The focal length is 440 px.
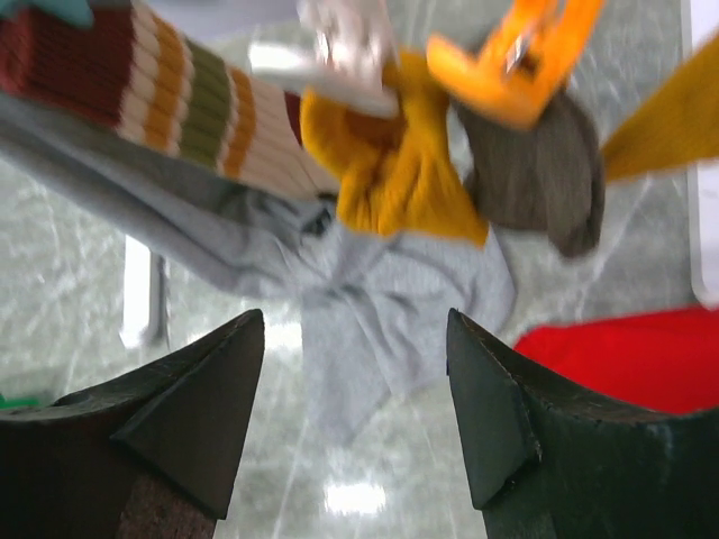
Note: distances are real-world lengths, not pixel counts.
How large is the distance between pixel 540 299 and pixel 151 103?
1.129 ft

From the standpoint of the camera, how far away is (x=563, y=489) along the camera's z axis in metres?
0.06

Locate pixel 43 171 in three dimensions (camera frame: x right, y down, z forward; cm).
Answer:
(-18.3, -5.4, 24.6)

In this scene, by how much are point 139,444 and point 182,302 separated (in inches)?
17.63

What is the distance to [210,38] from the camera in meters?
0.55

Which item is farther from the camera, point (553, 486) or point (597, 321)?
point (597, 321)

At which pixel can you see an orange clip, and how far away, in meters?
(511, 62), 0.091 meters

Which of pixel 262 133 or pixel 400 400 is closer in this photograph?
pixel 262 133

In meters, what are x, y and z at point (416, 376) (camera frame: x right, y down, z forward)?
(0.044, 0.100, 0.402)

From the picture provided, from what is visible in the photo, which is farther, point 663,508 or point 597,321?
point 597,321

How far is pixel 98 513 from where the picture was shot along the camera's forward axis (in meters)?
0.06

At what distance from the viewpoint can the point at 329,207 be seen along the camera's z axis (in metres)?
0.42

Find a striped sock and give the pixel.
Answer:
(147, 79)

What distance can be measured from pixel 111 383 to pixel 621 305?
1.336 ft

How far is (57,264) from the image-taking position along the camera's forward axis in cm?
53.4

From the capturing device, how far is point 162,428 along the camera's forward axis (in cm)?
7.8

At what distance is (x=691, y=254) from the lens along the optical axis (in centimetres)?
38.1

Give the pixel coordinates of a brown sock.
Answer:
(539, 168)

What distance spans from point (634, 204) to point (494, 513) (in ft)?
1.29

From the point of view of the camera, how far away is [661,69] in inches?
16.47
